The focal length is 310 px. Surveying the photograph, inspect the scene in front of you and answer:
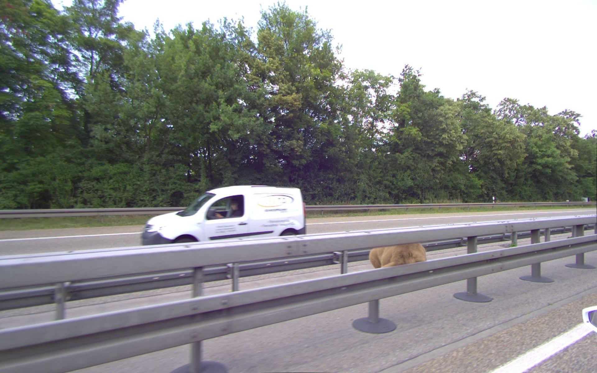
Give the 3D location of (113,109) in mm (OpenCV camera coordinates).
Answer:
(-9275, -3789, 15184)

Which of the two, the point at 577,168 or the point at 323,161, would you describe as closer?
the point at 323,161

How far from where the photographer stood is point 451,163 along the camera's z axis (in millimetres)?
33495

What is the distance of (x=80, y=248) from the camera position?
8.67 meters

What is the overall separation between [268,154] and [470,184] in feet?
79.6

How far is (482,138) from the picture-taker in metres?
35.3

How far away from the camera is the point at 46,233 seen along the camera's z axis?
11.0 metres

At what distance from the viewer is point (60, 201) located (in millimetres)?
14707

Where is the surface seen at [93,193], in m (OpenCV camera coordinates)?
(-10.51, 0.21, 15.49)

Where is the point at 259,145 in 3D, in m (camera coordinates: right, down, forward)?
(-2.43, -2.48, 18.17)

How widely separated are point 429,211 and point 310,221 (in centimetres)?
1775

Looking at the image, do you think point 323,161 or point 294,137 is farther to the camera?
point 323,161

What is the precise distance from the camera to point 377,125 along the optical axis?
101 ft

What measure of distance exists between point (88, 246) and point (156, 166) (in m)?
8.99

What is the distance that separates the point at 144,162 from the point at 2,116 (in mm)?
6665

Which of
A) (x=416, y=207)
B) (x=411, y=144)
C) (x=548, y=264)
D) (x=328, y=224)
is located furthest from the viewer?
(x=411, y=144)

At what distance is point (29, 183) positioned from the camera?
14.3 m

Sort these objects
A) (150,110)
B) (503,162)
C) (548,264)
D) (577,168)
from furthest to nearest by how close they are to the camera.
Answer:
(577,168) → (503,162) → (150,110) → (548,264)

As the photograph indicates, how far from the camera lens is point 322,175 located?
22948 millimetres

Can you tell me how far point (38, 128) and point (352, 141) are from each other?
18.2 metres

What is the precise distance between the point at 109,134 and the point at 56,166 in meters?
2.86

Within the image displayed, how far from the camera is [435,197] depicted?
29442mm

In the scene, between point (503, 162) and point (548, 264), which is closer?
point (548, 264)
